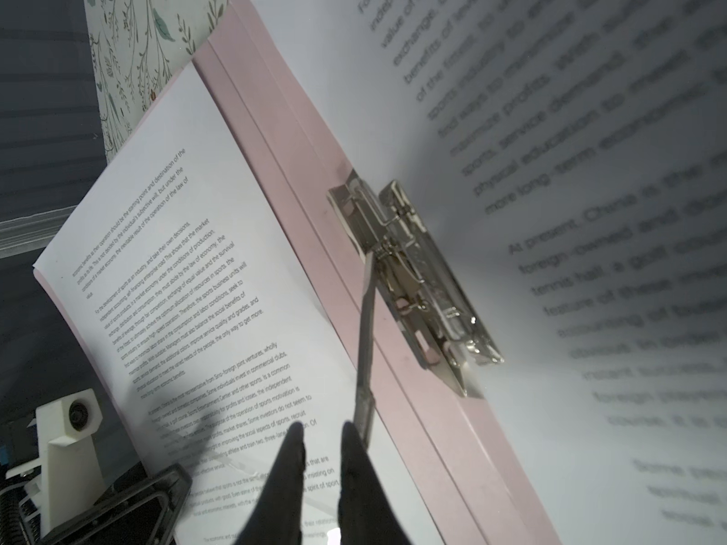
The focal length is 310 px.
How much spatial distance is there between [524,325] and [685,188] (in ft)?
0.157

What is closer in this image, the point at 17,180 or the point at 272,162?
the point at 272,162

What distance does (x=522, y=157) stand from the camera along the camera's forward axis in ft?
0.290

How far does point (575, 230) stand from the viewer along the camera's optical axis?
0.087m

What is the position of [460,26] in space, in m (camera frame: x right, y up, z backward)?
(0.026, 0.063, -0.086)

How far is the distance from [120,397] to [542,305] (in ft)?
0.948

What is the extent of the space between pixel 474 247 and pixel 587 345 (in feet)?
0.128

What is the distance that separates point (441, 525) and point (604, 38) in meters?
0.185

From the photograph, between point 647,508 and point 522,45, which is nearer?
point 522,45

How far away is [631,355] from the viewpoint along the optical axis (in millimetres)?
90

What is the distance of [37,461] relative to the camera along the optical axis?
7.12 inches

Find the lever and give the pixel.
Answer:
(367, 330)

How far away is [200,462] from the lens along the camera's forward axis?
0.675 feet

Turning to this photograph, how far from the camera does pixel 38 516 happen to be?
0.612 feet

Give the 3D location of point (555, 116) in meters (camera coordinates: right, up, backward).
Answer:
(0.046, 0.036, -0.081)

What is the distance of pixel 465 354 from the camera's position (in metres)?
0.123

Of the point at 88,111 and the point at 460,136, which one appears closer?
the point at 460,136

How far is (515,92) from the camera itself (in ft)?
0.276
